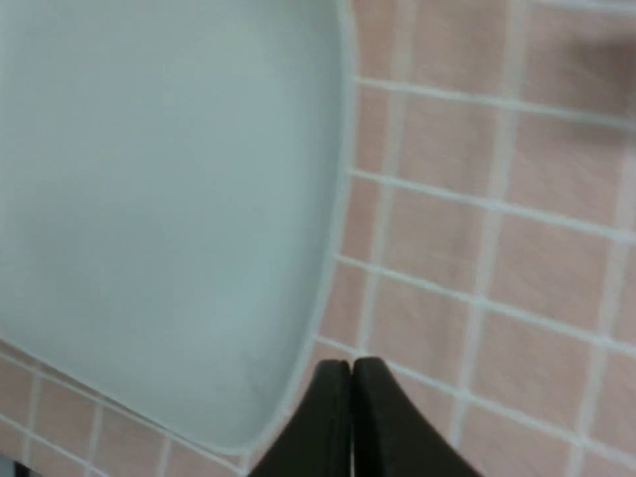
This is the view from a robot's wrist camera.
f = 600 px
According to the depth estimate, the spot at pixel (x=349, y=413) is 9.7 cm from the camera.
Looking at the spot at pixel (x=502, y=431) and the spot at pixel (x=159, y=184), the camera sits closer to the spot at pixel (x=502, y=431).
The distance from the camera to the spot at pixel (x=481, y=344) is 27.0 cm.
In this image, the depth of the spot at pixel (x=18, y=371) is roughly 40.0 cm.
